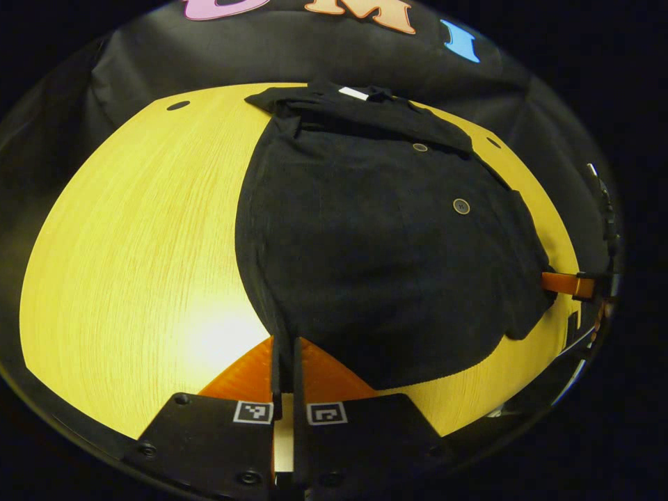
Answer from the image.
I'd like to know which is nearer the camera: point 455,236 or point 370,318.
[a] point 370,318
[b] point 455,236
[a]
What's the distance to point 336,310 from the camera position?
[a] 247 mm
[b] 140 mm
[b]
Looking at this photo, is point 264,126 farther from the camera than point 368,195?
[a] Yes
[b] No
[a]
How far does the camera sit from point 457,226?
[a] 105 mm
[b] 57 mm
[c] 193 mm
[c]
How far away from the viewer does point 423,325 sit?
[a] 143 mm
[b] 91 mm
[a]
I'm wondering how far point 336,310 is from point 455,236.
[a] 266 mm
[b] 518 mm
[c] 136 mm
[c]
